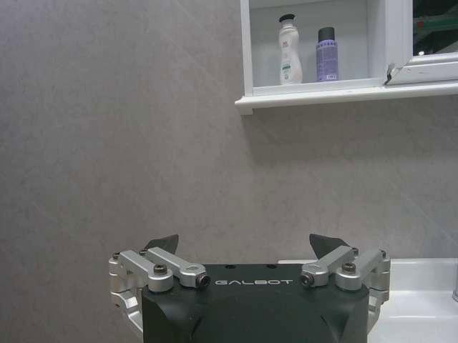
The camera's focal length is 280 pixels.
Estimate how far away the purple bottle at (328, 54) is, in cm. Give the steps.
Actual size ≈ 4.2 cm
Opposite edges: (316, 54), (337, 54)
Apparent size = 337 - 316 = 21 px
Depth = focal length · actual size / apparent size = 280 · 4.2 / 21 = 56.0 cm
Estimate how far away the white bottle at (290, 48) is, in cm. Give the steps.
Actual size ≈ 3.7 cm
Opposite edges: (280, 49), (298, 48)
Apparent size = √((298 - 280)² + (49 - 48)²) = 18 px
Depth = focal length · actual size / apparent size = 280 · 3.7 / 18 = 57.6 cm
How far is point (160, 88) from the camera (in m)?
0.704
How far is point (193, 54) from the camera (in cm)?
68.7
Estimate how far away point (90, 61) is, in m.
0.722
